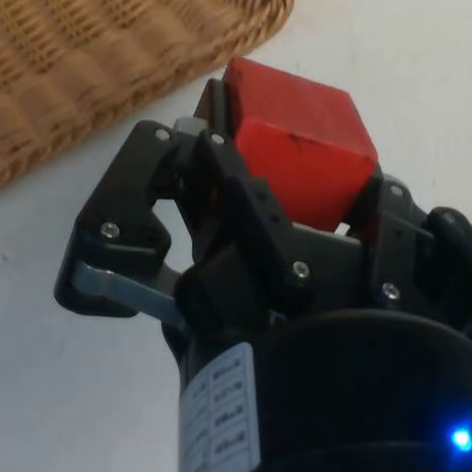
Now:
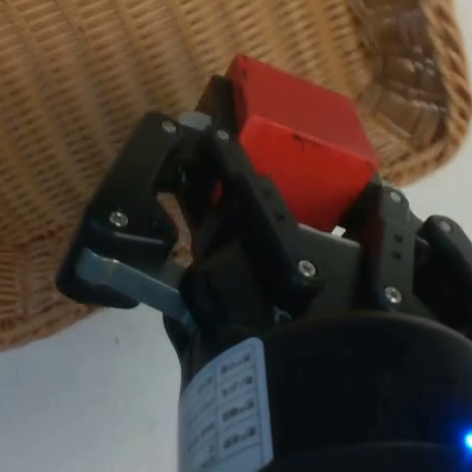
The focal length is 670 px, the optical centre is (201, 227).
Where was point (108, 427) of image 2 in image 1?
[16, 348]
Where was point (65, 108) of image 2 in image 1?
out of view
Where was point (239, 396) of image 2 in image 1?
moved
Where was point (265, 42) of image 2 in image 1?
out of view
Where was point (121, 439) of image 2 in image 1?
[31, 359]
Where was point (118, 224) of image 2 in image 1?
moved
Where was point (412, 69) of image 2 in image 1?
out of view
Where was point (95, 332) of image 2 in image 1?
out of view
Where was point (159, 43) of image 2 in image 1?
out of view
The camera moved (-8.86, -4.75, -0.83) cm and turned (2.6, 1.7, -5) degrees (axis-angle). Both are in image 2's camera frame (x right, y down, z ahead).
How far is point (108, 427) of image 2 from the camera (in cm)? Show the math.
In image 1: (16, 348)
Lens distortion: small
Without the rotation = (16, 348) rotated by (-2.6, -1.7, 5) degrees = (-19, 363)
Shift in x = -19 - 108 = -127 px
Pixels from centre = -19 - 201 = -220 px
Depth = (focal length × move right - pixels from centre × move ahead) / shift = (670 × (-8.86) - (-220) × (-0.83)) / (-127) = (-5936.2 - 182.6) / (-127) = -6118.8 / (-127) = 48.2 cm
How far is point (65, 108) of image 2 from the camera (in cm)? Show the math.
In image 1: out of view, so can't triangulate
Estimated depth ≈ 36.1 cm
